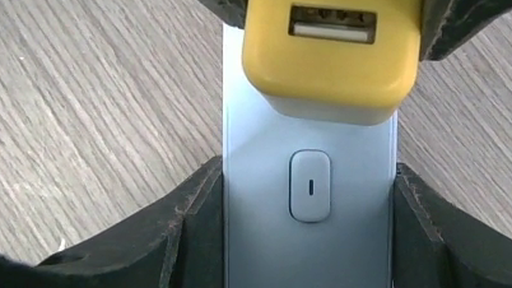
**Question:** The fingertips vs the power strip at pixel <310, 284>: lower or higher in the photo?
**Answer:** higher

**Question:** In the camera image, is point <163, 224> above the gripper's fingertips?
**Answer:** no

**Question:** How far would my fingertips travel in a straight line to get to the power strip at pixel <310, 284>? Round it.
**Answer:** 3 cm

